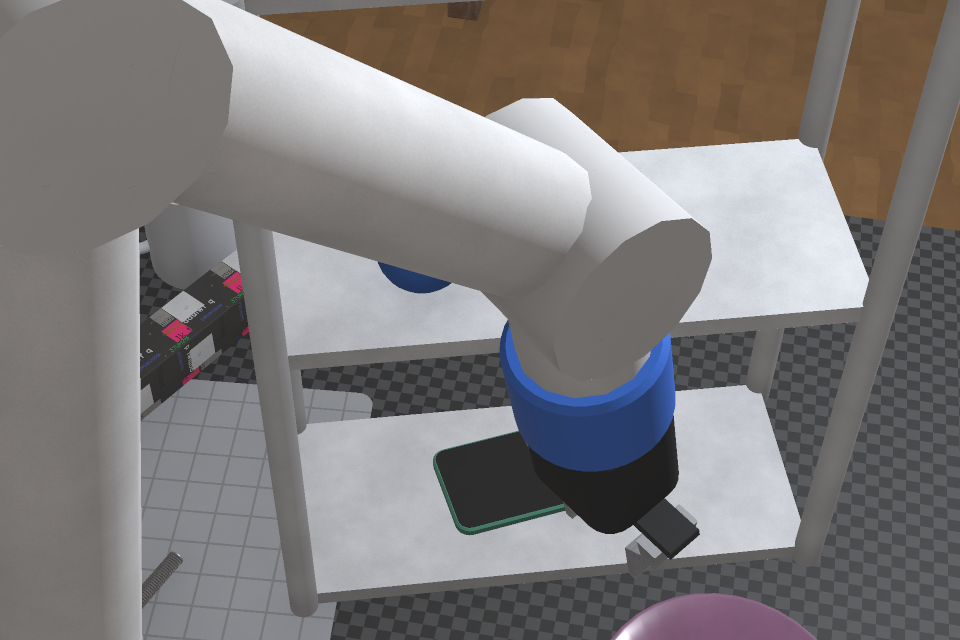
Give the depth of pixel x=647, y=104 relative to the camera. 252.8 centimeters.
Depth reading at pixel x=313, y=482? 118.0 centimeters.
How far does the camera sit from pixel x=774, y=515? 116.4 centimeters.
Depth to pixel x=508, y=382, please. 66.7 centimeters.
